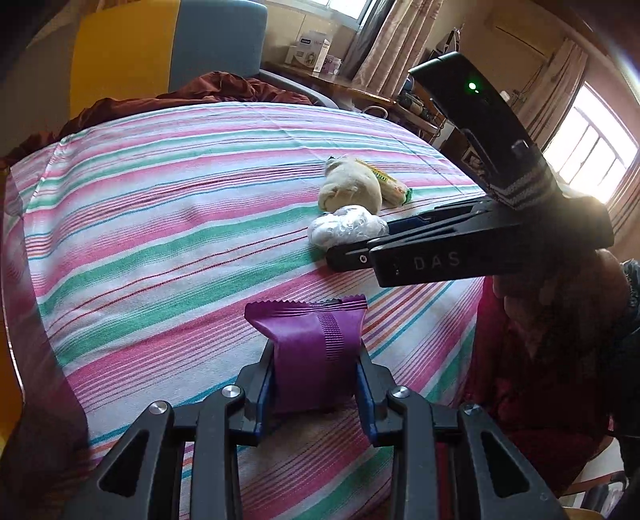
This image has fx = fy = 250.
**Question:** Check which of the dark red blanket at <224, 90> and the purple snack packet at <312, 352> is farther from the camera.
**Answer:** dark red blanket

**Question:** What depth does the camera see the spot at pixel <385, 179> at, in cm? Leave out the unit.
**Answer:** 26.3

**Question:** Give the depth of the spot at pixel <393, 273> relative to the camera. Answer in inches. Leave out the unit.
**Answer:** 4.3

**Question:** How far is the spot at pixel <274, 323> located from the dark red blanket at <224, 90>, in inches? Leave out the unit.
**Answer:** 25.1

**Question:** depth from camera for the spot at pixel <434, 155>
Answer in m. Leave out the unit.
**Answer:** 0.561

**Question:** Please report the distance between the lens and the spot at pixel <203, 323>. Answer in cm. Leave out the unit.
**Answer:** 12.4

